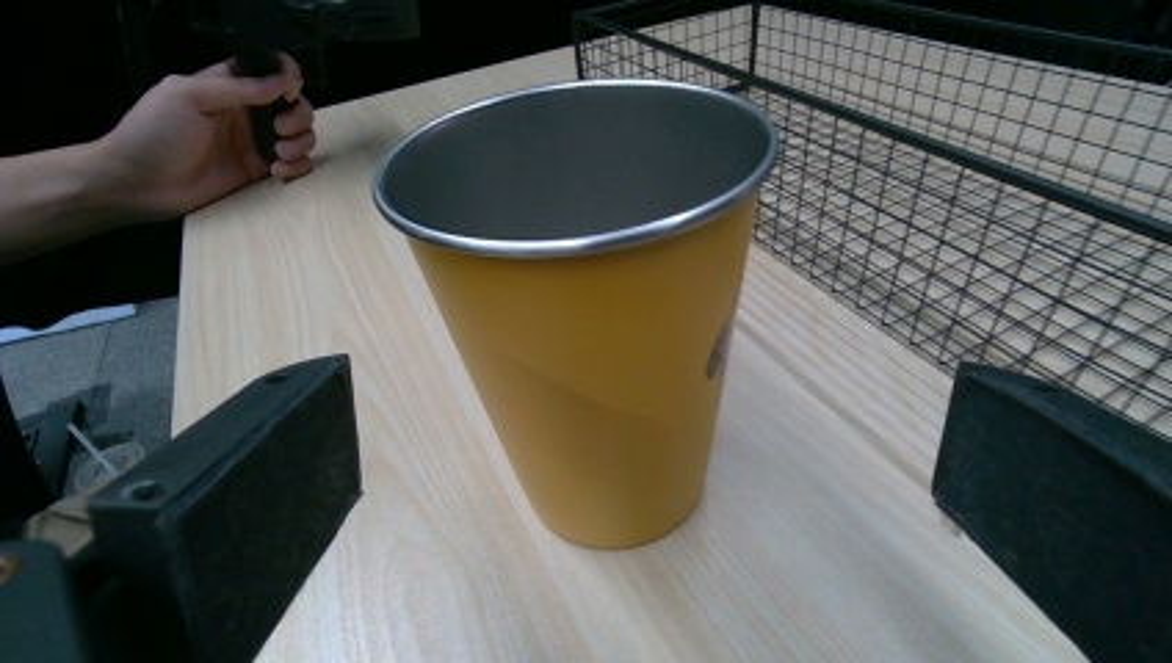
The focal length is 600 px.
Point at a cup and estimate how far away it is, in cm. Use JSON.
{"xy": [568, 197], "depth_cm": 17.6}
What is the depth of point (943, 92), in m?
0.420
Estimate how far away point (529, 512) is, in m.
0.191
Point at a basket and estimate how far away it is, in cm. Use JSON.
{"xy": [982, 169], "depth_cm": 17.4}
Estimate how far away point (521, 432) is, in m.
0.145
